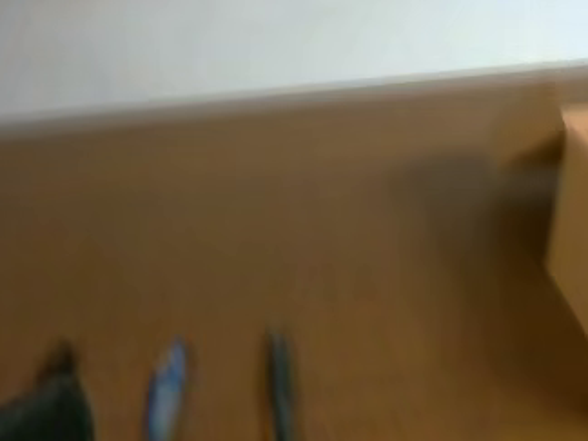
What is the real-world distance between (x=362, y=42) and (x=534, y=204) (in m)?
0.268

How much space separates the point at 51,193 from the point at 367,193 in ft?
0.831

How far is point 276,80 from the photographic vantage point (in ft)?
2.004

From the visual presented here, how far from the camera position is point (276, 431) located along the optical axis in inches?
11.33

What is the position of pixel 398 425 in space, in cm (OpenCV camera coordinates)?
(5.0, 9.8, 28.1)

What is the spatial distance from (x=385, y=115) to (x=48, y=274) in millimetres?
315

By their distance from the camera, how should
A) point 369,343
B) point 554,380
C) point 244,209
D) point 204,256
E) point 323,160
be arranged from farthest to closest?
point 323,160 → point 244,209 → point 204,256 → point 369,343 → point 554,380

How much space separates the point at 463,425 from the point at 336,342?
3.31 inches

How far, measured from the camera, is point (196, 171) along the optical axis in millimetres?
505

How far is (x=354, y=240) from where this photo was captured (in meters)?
0.402

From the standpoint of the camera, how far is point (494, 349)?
30.8 cm

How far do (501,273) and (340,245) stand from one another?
0.355ft

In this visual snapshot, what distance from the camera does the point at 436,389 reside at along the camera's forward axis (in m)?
0.294

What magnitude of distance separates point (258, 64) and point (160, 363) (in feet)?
1.171

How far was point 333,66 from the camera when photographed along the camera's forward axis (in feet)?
1.977

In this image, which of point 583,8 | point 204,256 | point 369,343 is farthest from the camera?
point 583,8

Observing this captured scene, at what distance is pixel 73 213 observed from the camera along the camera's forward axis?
0.472 m

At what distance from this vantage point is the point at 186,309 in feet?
1.205

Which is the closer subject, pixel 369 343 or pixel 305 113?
pixel 369 343

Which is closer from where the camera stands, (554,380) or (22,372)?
(554,380)

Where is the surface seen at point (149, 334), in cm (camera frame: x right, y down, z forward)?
(-8.0, 6.5, 35.4)

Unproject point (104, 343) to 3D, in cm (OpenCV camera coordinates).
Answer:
(-10.5, 6.9, 35.4)
